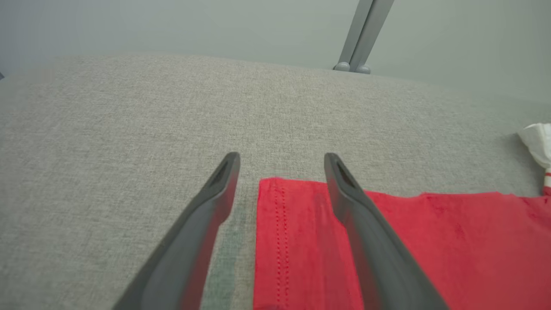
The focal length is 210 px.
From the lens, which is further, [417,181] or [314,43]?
[314,43]

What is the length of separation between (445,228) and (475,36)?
62.2cm

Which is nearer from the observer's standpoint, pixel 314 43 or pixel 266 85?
pixel 266 85

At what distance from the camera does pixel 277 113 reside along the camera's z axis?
19.9 cm

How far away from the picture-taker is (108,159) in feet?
0.488

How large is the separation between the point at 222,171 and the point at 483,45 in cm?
75.3

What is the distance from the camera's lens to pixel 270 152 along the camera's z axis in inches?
6.57

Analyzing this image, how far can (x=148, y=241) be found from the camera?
11.7 cm

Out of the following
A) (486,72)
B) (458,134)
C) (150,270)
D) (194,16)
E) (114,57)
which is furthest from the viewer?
(486,72)

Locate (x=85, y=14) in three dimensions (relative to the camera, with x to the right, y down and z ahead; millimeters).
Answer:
(-442, -306, 453)

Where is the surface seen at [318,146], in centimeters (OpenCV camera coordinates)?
(3.5, -0.1, 17.6)

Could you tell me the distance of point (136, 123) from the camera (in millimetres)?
173

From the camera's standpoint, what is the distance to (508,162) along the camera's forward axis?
0.621ft

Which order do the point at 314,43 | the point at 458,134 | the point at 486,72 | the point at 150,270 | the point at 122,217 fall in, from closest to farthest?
the point at 150,270, the point at 122,217, the point at 458,134, the point at 314,43, the point at 486,72

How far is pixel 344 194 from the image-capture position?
0.263 feet

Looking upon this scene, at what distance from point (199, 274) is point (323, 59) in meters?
0.571

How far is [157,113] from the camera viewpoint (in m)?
0.183

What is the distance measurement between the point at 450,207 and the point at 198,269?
0.569 ft

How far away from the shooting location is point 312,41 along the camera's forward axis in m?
0.512

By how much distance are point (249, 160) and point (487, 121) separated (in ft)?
0.912

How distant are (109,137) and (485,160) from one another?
330 millimetres

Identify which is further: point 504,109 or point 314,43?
point 314,43

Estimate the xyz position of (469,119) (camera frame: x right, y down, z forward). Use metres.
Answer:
(0.220, -0.032, 0.231)
